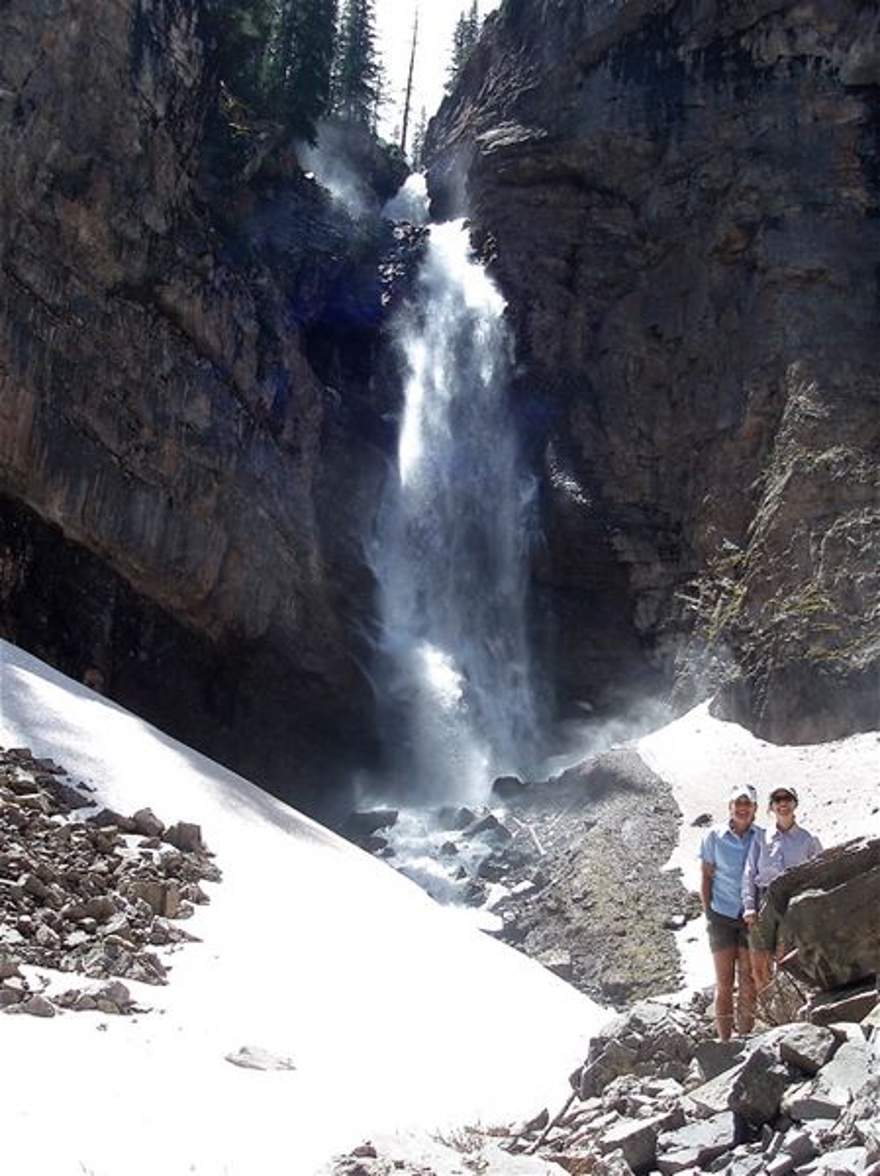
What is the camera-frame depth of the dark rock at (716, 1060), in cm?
666.4
